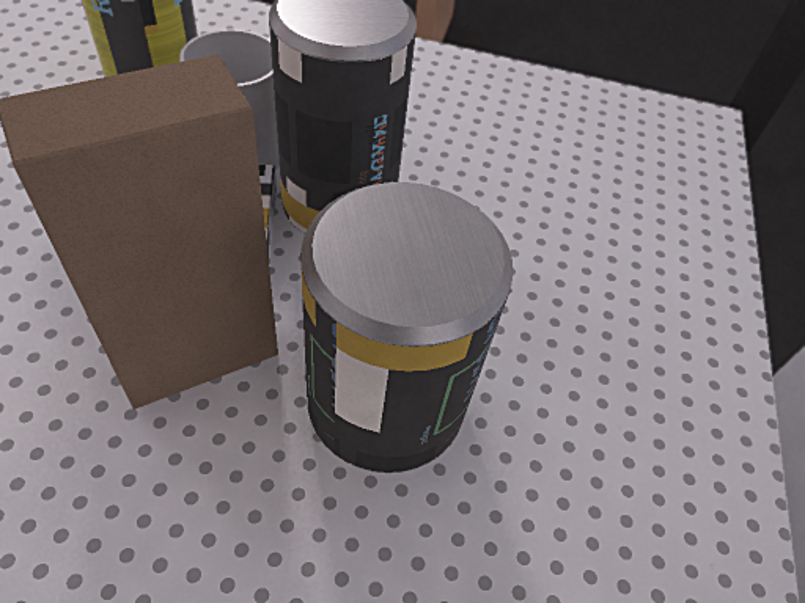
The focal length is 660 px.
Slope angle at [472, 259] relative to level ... 0 deg
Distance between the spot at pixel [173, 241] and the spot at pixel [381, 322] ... 0.084m
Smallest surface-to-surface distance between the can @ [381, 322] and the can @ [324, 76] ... 0.062m
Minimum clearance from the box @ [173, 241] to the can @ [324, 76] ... 0.054m
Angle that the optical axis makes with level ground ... 52 deg
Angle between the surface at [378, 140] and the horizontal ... 90 deg
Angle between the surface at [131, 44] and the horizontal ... 90 deg
